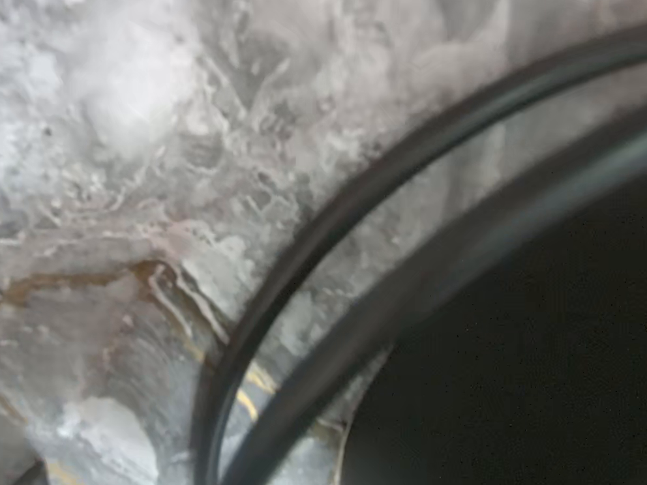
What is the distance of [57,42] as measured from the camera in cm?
5.4

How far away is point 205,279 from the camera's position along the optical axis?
0.255 feet

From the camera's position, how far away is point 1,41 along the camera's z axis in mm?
51

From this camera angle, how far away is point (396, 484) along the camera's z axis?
8.7 centimetres

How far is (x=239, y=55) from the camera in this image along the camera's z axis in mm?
64

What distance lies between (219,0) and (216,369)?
0.063 metres

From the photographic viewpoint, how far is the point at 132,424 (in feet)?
0.282

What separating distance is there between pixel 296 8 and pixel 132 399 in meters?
0.073

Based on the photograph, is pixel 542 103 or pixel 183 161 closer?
pixel 183 161

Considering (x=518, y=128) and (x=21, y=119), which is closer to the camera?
(x=21, y=119)

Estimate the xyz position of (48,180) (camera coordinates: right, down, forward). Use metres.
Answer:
(-0.043, -0.009, 0.060)

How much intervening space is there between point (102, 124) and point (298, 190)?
0.034 metres

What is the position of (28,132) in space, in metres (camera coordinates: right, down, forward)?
(-0.043, -0.015, 0.057)

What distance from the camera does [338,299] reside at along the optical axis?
0.091 m

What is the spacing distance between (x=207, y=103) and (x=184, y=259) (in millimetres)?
26

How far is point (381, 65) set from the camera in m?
0.073

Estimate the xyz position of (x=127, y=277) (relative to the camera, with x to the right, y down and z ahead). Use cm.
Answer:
(-3.5, 0.6, 7.2)

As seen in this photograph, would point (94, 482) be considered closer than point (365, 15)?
No

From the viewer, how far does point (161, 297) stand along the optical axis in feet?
0.250
